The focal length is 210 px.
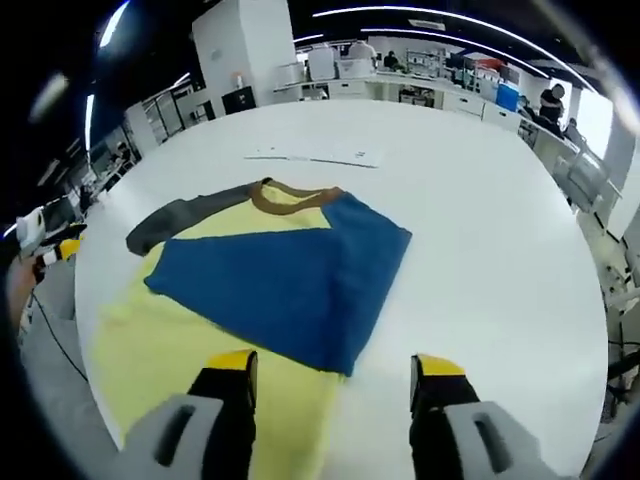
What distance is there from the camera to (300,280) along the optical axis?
18.9 cm

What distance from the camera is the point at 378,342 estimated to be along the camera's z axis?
0.153 meters

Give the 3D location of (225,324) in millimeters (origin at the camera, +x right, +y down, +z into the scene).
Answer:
(-96, 62, 169)

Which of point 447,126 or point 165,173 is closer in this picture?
point 447,126

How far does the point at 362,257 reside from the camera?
0.643 feet

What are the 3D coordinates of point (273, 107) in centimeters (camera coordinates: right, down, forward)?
(-27.3, -72.1, 80.3)

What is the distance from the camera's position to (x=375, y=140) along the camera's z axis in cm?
38.5

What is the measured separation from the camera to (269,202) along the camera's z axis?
0.273 metres

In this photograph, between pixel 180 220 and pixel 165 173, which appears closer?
pixel 180 220

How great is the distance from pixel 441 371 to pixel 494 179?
365mm

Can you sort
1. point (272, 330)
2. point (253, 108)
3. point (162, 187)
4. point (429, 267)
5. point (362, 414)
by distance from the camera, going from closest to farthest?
point (362, 414), point (272, 330), point (429, 267), point (162, 187), point (253, 108)

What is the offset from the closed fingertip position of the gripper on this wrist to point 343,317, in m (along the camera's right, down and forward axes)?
(-0.001, -0.009, 0.029)

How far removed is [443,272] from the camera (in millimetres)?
183

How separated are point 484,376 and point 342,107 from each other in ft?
2.650

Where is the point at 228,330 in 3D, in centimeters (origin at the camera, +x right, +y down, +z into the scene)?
(-9.2, 6.7, 16.8)

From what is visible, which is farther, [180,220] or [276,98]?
[276,98]

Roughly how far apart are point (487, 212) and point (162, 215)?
21.17 inches

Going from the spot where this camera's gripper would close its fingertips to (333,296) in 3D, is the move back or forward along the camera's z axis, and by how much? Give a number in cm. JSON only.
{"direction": "forward", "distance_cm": 4.6}

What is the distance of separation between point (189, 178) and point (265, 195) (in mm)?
306

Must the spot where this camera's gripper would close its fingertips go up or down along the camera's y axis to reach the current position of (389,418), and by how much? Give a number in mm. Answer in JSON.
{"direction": "down", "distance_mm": 60}

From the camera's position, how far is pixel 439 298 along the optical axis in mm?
168

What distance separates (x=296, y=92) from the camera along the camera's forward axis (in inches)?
85.65

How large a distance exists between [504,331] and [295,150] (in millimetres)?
444

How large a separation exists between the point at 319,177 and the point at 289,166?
0.258ft

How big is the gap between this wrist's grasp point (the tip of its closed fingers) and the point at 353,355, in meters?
0.023

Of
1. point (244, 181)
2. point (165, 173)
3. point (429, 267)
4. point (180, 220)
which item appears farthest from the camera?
point (165, 173)

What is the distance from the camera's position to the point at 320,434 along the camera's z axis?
0.357 feet
